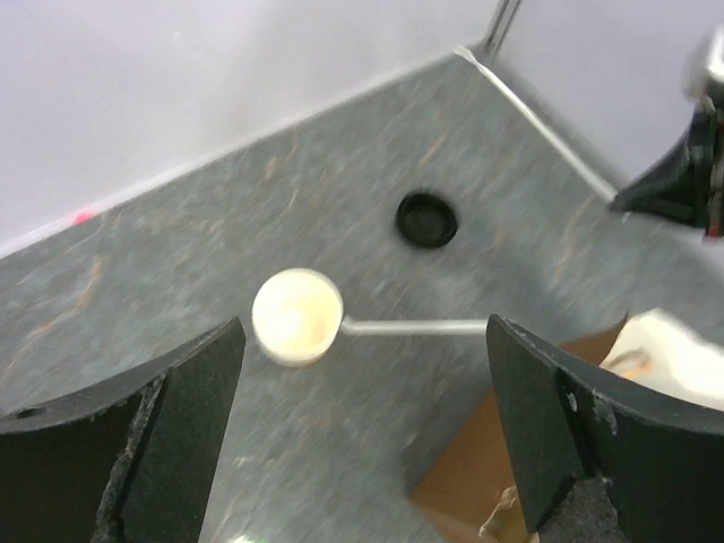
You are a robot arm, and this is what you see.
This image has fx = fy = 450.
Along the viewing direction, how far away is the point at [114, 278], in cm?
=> 57.2 centimetres
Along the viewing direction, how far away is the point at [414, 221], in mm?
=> 659 millimetres
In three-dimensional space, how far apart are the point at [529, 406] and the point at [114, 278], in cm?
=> 59.2 centimetres
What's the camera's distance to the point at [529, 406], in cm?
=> 11.0 centimetres
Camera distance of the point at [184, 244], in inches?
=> 23.9 inches
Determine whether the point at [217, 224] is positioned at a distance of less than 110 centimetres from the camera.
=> Yes
